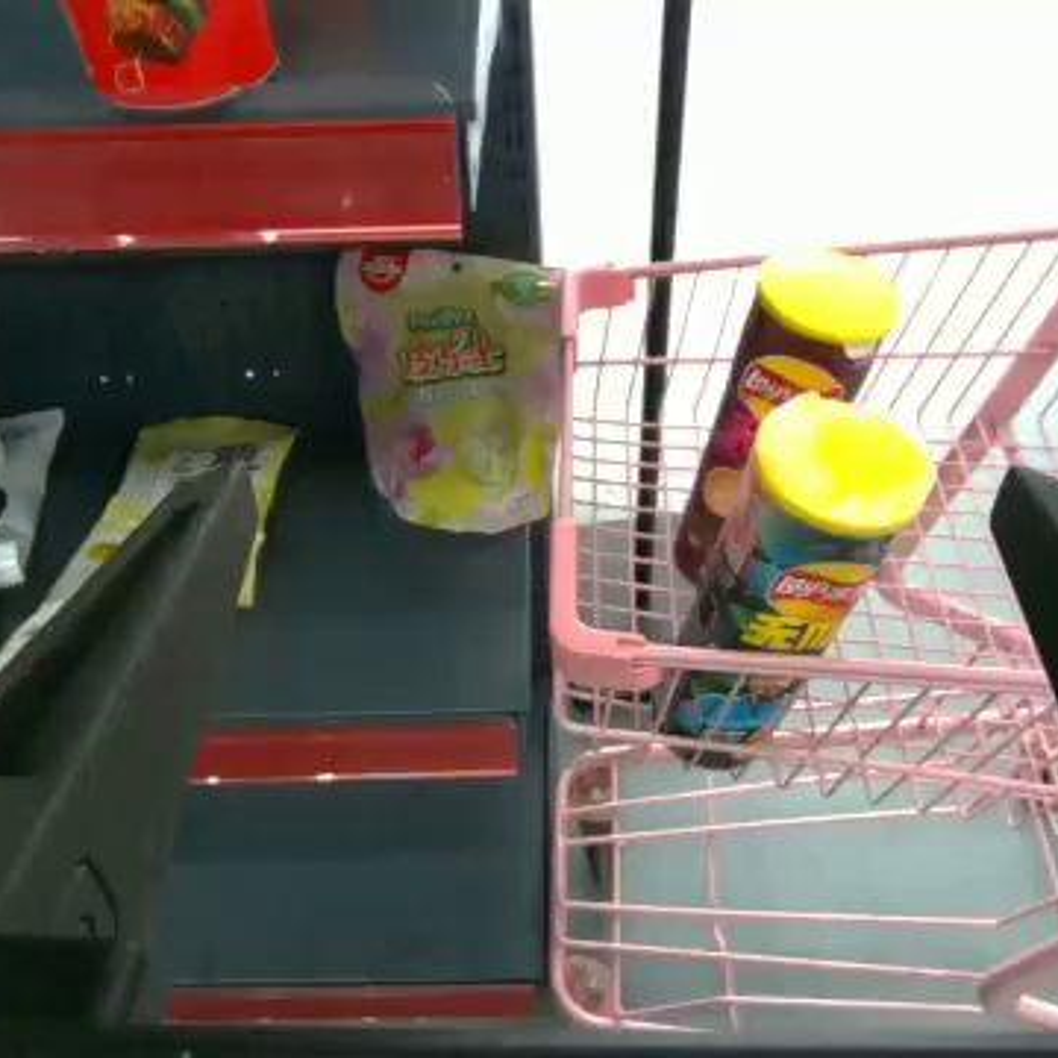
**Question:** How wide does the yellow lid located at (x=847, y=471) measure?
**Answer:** Somewhere near 2.6 inches.

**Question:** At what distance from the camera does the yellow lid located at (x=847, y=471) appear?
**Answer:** I'd estimate 14.3 inches.

